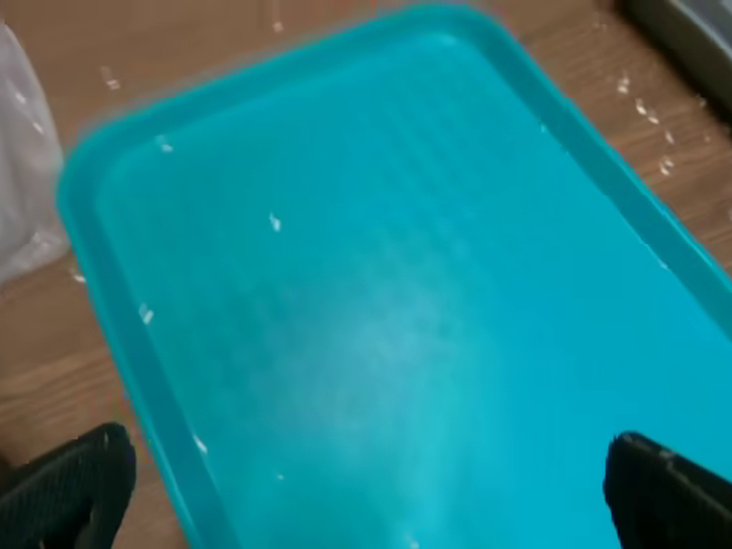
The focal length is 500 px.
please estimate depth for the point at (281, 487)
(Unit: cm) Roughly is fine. approximately 23cm
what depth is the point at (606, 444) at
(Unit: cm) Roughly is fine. approximately 25cm
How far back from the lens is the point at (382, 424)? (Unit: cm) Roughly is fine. approximately 25cm
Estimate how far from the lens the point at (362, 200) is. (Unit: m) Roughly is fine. approximately 0.30m
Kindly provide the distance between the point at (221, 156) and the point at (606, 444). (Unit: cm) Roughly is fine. approximately 27cm
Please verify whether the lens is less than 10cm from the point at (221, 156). no
